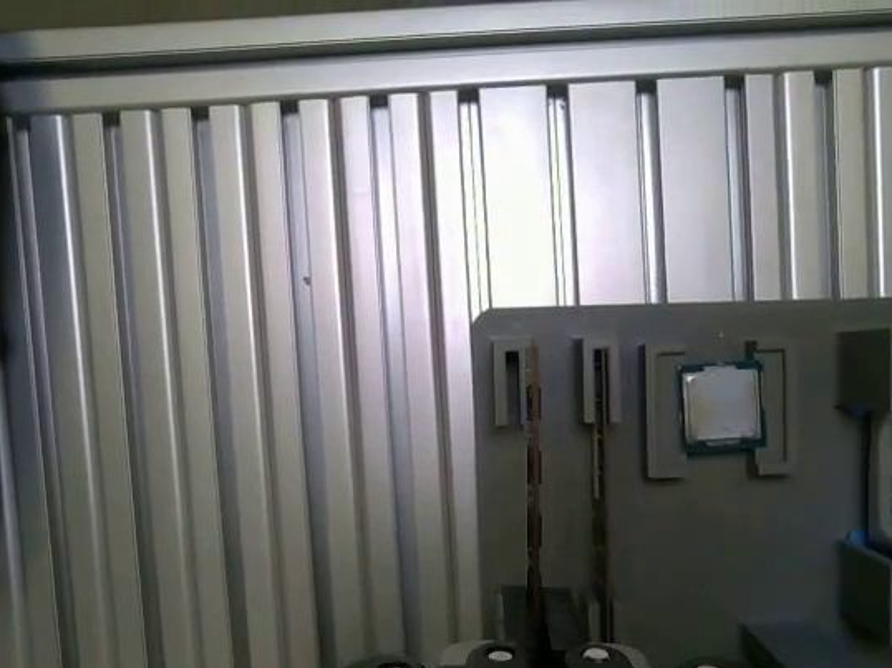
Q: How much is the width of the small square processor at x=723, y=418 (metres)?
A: 0.034m
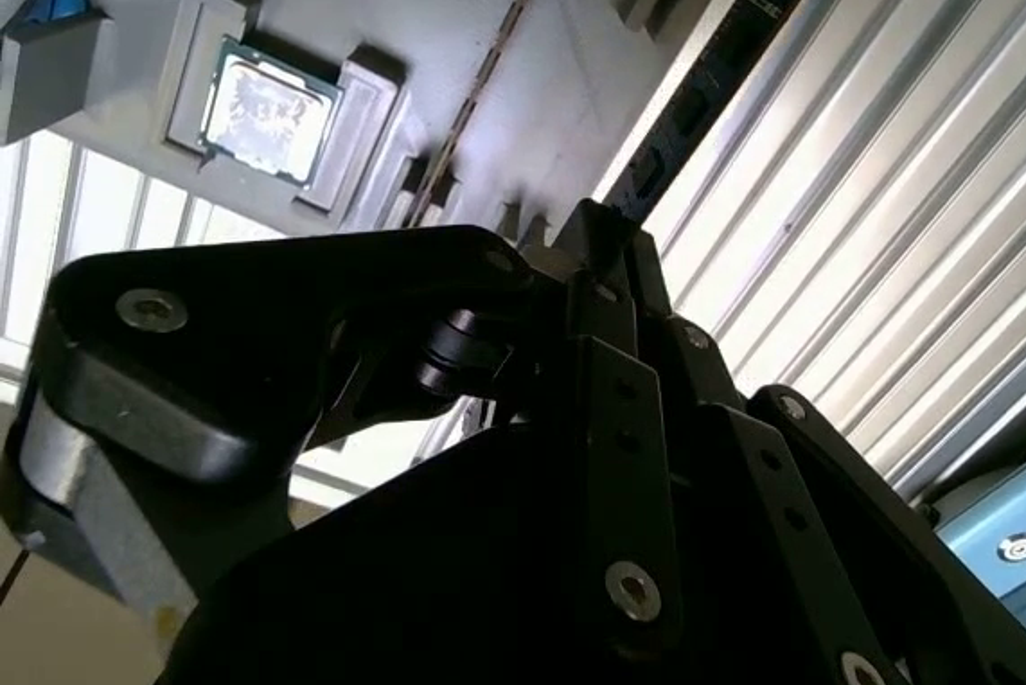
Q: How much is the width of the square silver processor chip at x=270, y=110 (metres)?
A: 0.035m
